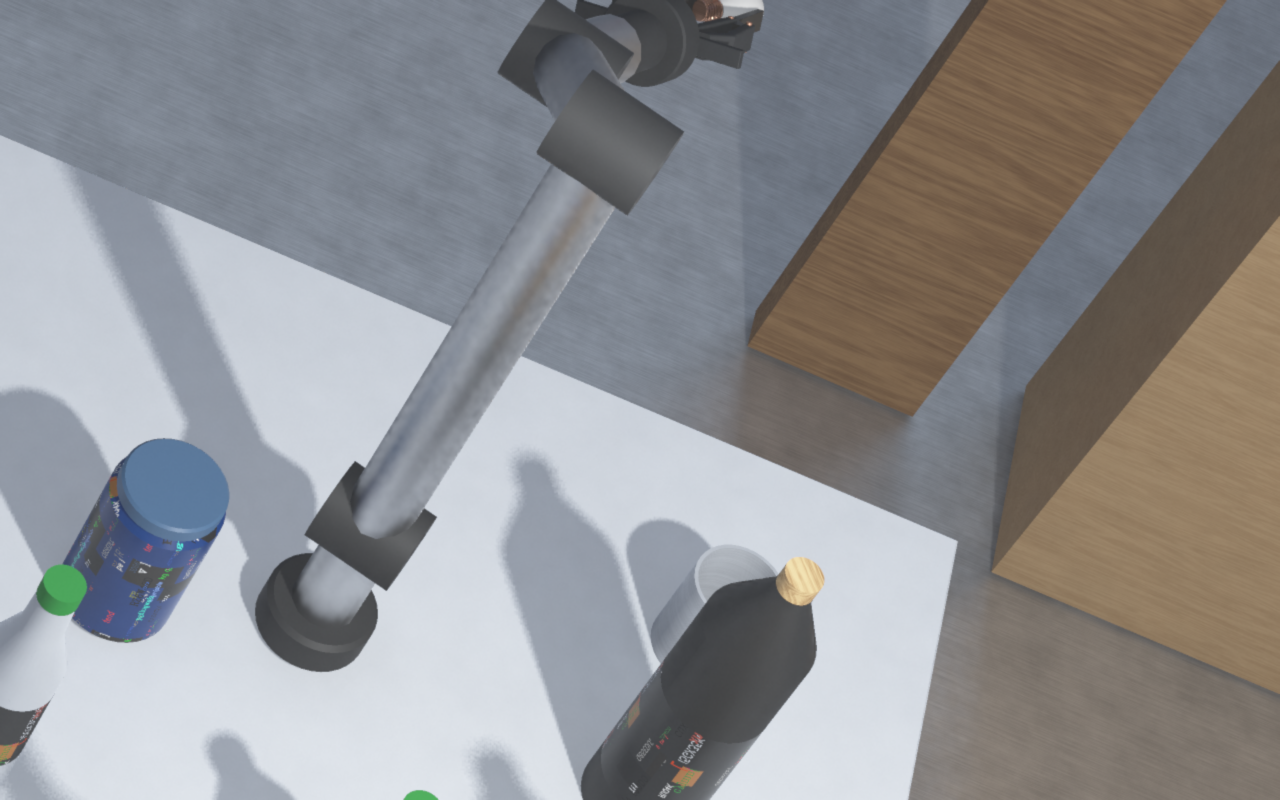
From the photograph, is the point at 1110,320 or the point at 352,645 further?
the point at 1110,320

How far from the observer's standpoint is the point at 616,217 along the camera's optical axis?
16.707 ft

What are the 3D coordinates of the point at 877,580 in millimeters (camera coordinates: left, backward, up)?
(-186, -3914, -142)

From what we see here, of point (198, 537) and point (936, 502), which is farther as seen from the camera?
point (936, 502)

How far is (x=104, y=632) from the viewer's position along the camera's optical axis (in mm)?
3583

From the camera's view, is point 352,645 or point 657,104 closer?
point 352,645

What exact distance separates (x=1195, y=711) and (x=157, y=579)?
1745 millimetres

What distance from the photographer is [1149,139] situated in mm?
5467

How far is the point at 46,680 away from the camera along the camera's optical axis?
3375 millimetres

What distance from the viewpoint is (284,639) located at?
362.9 cm

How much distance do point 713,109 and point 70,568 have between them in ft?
6.56

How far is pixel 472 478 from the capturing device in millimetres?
3815

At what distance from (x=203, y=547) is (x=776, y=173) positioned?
1790mm

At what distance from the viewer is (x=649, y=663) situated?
148.76 inches

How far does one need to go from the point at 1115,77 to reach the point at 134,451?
1456 millimetres

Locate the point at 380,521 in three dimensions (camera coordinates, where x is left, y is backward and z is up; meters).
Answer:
(0.184, -3.527, -0.086)

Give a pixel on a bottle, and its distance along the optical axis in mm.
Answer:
[712,691], 3522 mm

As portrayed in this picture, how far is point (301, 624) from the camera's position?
3.63 meters
